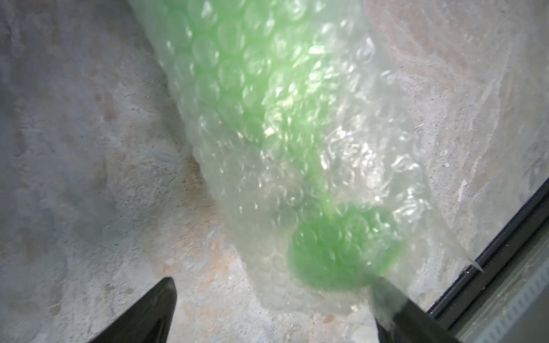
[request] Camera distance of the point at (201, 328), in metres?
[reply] 0.169
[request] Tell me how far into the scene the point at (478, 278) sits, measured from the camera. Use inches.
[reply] 9.3
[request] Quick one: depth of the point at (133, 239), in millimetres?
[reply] 142
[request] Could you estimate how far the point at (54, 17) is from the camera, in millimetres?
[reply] 111
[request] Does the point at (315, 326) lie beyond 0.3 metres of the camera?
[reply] no
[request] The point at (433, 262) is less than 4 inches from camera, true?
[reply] no
